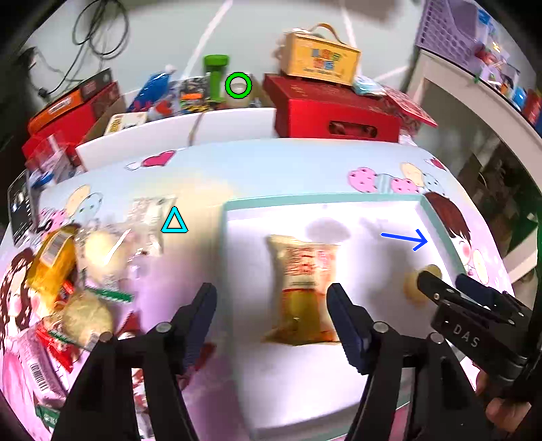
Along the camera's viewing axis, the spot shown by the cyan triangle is 22.3 cm out.
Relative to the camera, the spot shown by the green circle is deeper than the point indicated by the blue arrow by 13.2 cm.
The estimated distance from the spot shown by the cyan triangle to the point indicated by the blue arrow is 33.7 cm.
